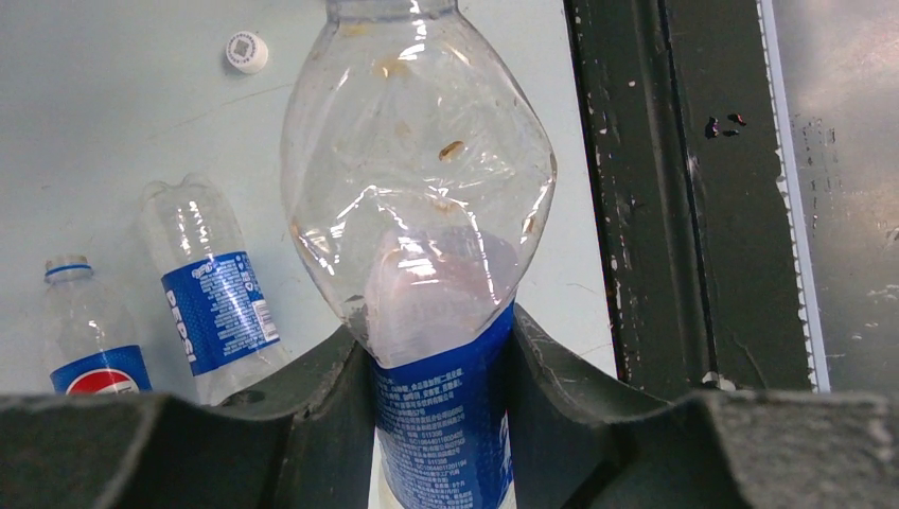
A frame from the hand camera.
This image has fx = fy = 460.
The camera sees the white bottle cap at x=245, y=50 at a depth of fourteen inches.
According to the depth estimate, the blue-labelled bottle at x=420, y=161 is three inches from the camera.
